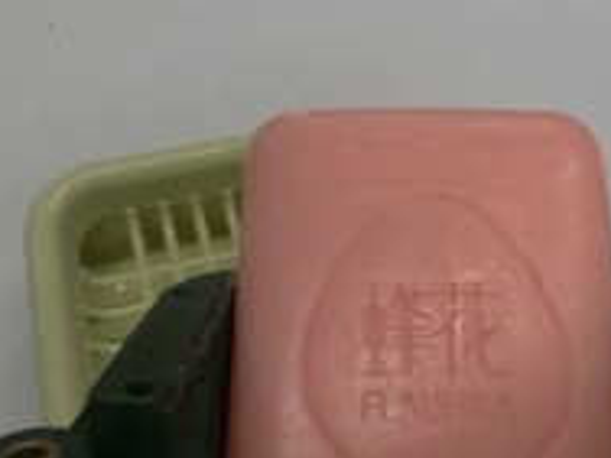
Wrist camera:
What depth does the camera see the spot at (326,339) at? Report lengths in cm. ~7.7 centimeters
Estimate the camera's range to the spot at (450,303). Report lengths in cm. ~7.7 centimeters
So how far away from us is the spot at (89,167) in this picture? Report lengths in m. ~0.187 meters
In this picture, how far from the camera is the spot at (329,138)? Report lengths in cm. ~8.7 centimeters
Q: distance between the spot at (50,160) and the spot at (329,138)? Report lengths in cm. ~16.3 centimeters
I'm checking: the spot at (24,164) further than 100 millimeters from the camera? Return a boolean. true
